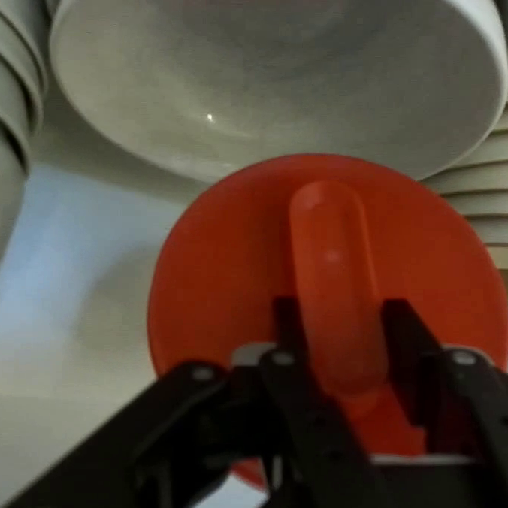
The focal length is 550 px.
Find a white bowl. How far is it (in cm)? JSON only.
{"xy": [280, 98], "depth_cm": 25.5}
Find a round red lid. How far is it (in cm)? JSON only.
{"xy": [228, 256], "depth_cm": 17.8}
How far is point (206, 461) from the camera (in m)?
0.120
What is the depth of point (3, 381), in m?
0.303
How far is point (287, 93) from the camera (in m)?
0.253
